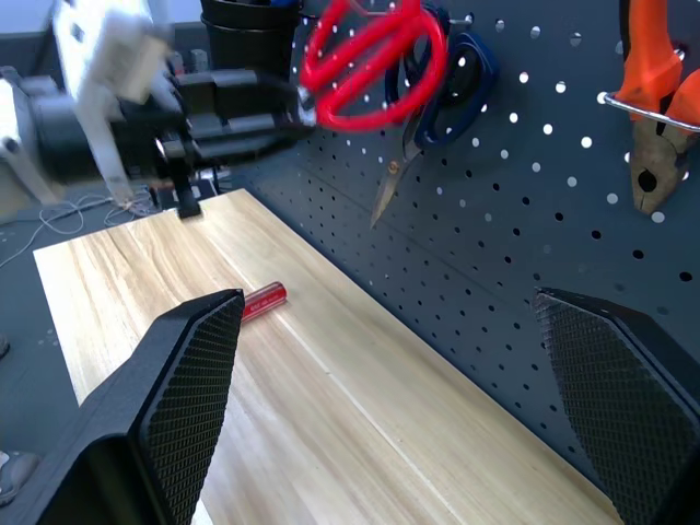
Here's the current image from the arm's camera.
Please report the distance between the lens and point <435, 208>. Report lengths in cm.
About 33.9 centimetres from the camera.
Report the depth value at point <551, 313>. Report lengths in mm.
About 97 millimetres from the camera.
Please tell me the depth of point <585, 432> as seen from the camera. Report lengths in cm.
Roughly 8.3 centimetres.
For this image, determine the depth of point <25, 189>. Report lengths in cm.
Around 20.5 centimetres.
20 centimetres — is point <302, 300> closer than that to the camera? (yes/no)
no
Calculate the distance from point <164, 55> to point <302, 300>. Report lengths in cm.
Approximately 31.3 centimetres.
